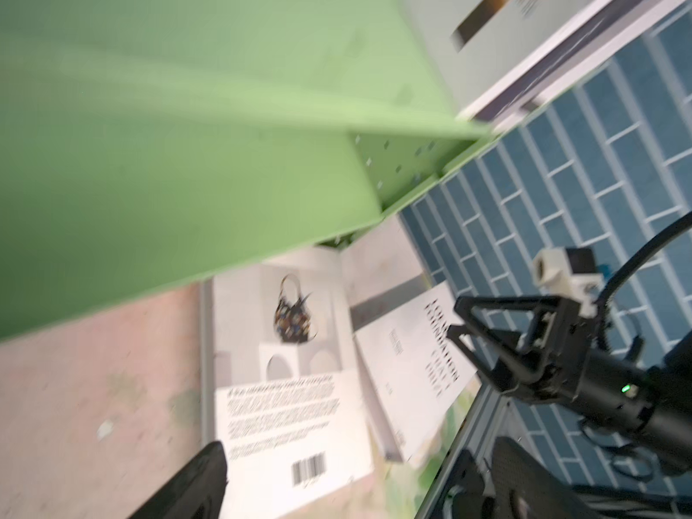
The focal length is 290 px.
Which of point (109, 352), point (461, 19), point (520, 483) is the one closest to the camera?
point (520, 483)

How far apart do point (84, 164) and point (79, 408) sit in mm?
177

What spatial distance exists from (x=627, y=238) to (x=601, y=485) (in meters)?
0.488

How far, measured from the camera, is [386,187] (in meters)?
0.363

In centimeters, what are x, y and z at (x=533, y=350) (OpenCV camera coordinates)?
(14.3, 6.6, 21.1)

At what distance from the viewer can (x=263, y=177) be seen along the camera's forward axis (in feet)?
0.885

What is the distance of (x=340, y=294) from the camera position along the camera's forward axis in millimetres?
389

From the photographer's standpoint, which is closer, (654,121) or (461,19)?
(461,19)

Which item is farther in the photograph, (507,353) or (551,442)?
(551,442)

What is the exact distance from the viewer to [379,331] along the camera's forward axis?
406 mm

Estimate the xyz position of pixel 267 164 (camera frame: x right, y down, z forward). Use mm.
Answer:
(-72, -80, 278)

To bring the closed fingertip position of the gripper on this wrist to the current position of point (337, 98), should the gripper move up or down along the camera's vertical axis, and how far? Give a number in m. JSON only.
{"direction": "up", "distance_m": 0.108}

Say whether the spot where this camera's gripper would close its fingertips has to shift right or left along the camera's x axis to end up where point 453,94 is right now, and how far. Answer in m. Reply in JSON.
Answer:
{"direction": "right", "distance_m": 0.067}

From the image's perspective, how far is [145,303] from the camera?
0.287m

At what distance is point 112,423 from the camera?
23.8 cm

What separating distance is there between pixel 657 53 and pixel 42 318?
678 mm

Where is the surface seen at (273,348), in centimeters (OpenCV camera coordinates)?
(-7.5, 8.8, 30.2)

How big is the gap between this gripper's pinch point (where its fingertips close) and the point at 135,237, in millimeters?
181

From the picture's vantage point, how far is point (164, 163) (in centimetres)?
21.8

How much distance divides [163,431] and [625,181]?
26.40 inches

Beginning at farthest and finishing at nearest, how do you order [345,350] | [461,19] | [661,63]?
[661,63], [345,350], [461,19]

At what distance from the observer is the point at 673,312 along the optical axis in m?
0.432

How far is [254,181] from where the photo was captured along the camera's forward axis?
26.2cm

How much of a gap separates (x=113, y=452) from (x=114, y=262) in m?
0.162

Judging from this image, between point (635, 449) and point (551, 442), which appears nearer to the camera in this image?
point (635, 449)

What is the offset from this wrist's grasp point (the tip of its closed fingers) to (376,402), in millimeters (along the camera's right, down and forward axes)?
(38, 121, 283)

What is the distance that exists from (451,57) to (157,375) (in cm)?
33.4
